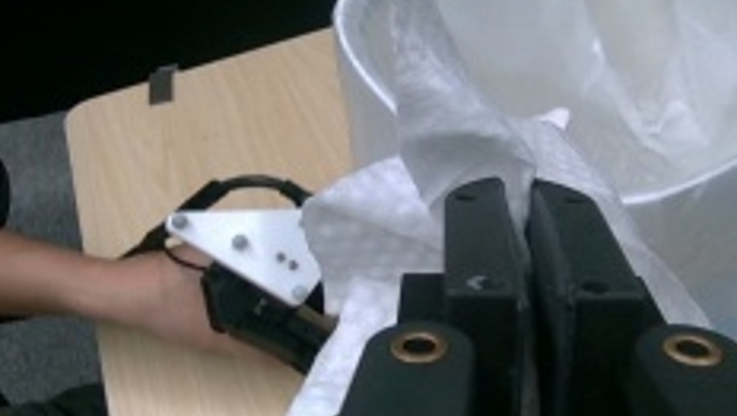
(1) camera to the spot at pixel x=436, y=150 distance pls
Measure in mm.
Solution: around 115 millimeters
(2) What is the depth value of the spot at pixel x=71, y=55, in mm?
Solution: around 1350 millimeters
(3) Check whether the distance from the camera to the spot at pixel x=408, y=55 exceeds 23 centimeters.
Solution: no
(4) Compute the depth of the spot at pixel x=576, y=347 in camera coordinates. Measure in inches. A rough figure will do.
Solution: around 3 inches
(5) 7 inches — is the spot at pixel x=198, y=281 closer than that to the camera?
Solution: no
